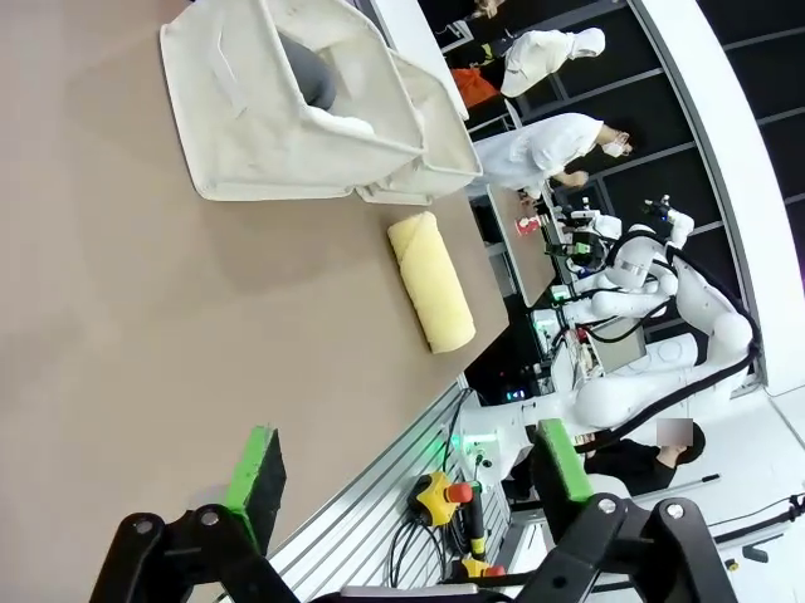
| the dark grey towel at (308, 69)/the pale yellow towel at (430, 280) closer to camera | the dark grey towel |
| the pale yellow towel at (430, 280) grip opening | 8.0 centimeters |
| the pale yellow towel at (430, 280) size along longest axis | 21.0 centimeters |
